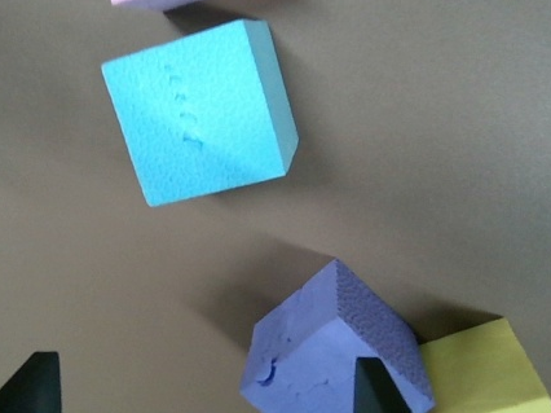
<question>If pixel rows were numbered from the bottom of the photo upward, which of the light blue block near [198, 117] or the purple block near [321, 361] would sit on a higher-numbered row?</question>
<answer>The light blue block.</answer>
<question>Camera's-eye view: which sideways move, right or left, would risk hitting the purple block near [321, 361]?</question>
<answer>Right.</answer>
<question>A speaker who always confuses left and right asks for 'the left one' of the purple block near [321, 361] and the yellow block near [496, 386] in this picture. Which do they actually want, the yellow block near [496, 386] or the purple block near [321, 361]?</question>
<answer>The yellow block.</answer>
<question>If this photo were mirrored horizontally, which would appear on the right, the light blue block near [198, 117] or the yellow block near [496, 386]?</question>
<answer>The light blue block.</answer>
